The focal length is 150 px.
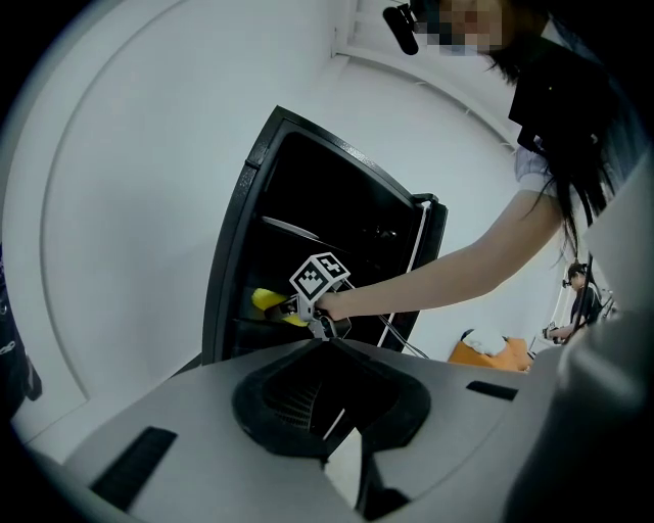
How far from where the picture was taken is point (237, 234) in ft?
0.61

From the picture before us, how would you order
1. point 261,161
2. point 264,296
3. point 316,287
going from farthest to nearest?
1. point 264,296
2. point 316,287
3. point 261,161

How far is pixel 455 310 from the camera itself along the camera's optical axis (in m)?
0.98

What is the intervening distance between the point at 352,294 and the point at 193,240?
62.1 centimetres

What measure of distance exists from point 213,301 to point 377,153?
91.3 centimetres

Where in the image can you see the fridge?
[306, 203]

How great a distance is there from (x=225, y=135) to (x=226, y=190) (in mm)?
230

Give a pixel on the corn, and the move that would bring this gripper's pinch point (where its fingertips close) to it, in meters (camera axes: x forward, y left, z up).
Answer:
(269,299), offset (0.243, 0.148, -0.040)

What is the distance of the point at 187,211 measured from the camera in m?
0.45

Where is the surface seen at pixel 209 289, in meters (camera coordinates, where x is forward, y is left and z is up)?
(0.179, 0.160, -0.039)

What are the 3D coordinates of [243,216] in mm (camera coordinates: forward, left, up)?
(185, 110, 60)

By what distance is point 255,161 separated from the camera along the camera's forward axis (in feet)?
0.58

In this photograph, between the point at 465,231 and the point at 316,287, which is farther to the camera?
the point at 465,231

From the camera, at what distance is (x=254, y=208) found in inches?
7.73

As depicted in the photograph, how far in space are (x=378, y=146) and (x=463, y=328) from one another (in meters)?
1.57

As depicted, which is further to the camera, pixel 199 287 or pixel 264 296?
pixel 199 287

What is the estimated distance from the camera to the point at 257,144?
0.567 feet

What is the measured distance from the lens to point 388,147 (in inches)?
28.12

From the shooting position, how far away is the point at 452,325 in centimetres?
100.1
